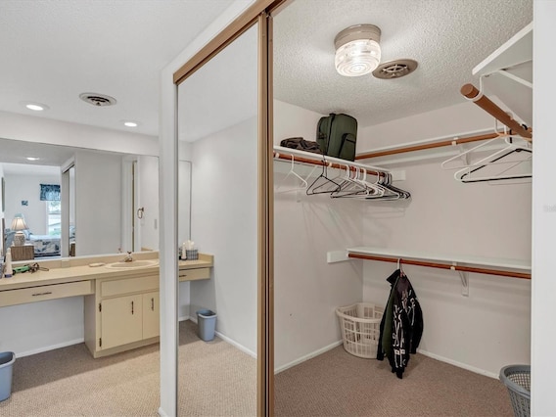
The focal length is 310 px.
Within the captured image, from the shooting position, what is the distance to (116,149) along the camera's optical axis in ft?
10.9

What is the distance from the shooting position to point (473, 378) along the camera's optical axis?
4.20 ft

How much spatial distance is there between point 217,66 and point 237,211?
0.76m

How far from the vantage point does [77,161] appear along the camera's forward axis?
3122 mm

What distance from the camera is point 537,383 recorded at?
0.61 metres

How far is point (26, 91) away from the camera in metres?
2.24

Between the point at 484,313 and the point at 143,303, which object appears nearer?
the point at 484,313

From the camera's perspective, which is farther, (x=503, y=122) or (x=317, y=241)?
(x=317, y=241)

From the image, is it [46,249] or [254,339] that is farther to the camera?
[46,249]

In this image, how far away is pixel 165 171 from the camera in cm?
201

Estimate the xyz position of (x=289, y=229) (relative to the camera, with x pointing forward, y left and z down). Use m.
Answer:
(1.54, -0.05, 0.10)

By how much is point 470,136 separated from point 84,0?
1682 mm

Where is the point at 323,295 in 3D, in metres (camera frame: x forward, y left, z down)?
(1.64, -0.23, 0.45)

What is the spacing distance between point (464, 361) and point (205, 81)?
180 cm

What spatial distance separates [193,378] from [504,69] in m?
2.01

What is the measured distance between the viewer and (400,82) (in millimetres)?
1369

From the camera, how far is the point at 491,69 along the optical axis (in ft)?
2.57

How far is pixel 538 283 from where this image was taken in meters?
0.62

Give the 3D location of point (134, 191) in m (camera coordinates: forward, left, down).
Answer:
(3.28, 1.54, -0.18)

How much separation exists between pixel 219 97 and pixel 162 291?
1.30 m

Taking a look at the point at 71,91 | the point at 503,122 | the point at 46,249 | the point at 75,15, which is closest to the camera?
the point at 503,122

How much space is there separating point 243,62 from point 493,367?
157 centimetres

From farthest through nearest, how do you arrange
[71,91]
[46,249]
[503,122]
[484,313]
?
[46,249]
[71,91]
[484,313]
[503,122]
